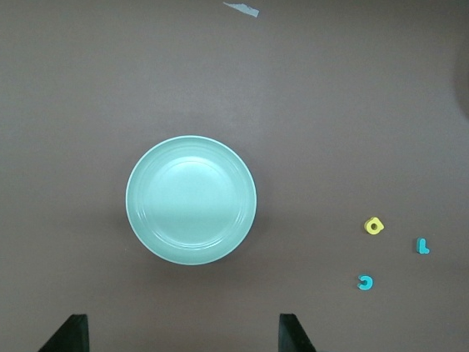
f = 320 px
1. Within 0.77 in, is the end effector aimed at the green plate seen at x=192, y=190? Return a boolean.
false
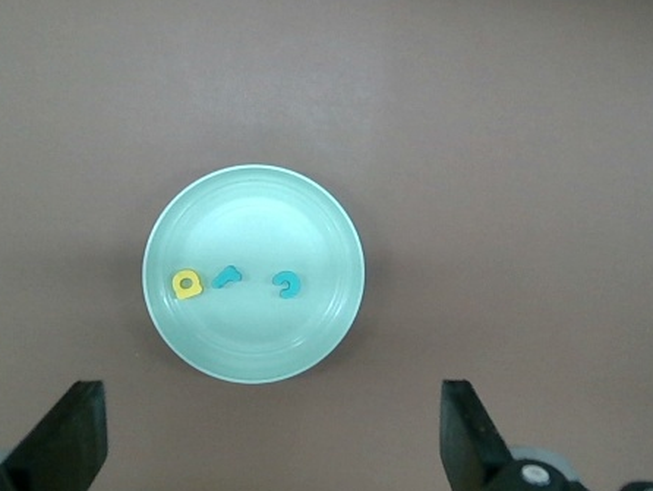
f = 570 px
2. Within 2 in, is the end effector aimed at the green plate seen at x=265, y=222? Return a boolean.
true
